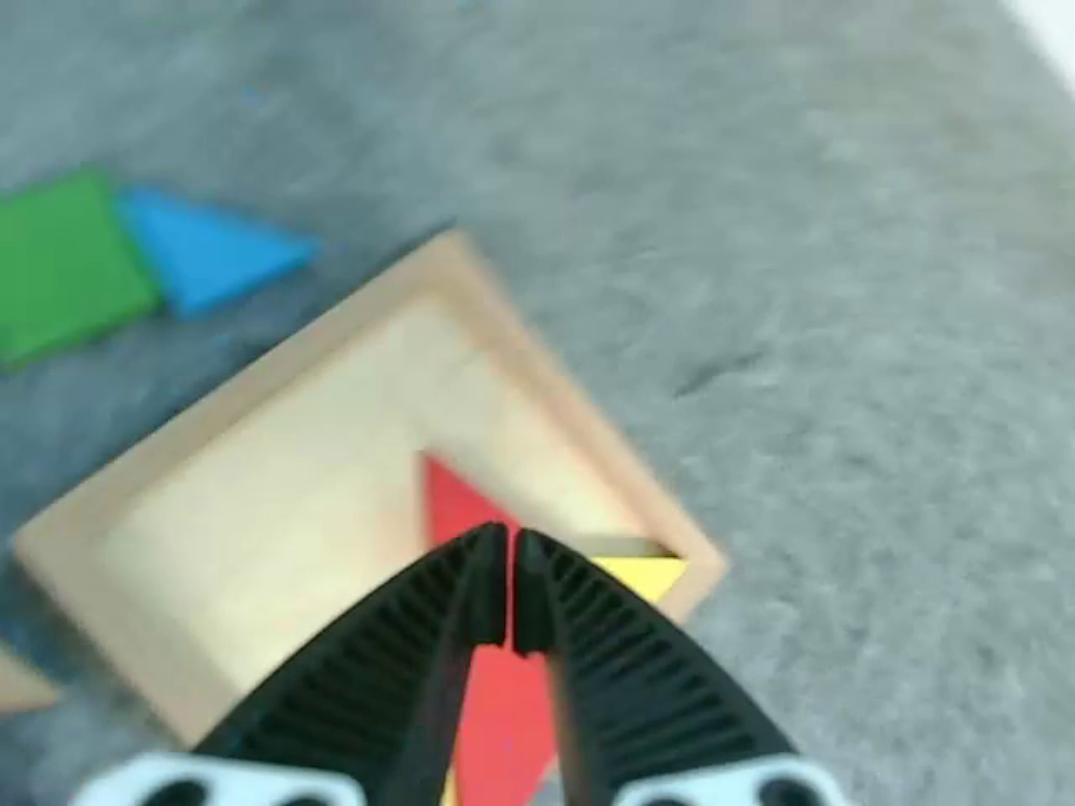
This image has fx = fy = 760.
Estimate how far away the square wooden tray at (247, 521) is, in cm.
17.4
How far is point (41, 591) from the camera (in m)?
0.165
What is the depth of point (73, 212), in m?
0.176
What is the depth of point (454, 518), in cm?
19.3
